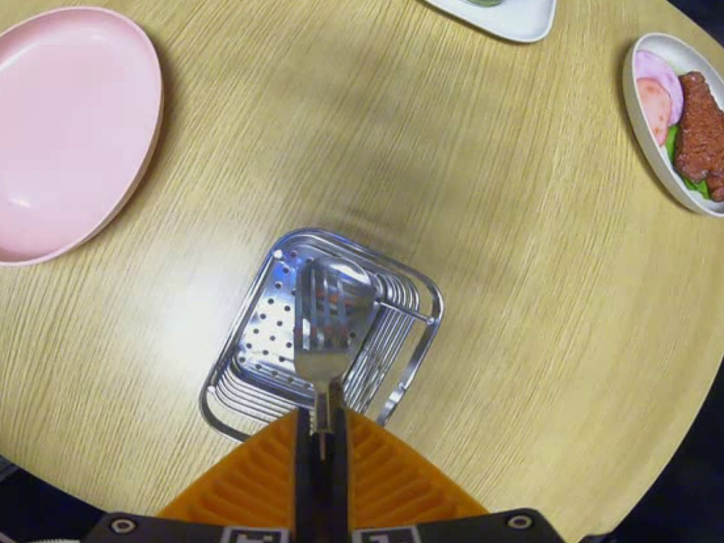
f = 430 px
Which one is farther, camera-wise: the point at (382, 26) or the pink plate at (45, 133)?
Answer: The point at (382, 26)
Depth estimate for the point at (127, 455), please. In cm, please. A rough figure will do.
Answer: About 24 centimeters
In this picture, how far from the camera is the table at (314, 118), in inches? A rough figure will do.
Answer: About 10 inches
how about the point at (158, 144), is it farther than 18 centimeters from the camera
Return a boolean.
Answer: True
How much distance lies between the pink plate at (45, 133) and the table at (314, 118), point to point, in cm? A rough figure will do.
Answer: About 19 centimeters
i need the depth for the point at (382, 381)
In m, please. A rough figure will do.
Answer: About 0.26 meters
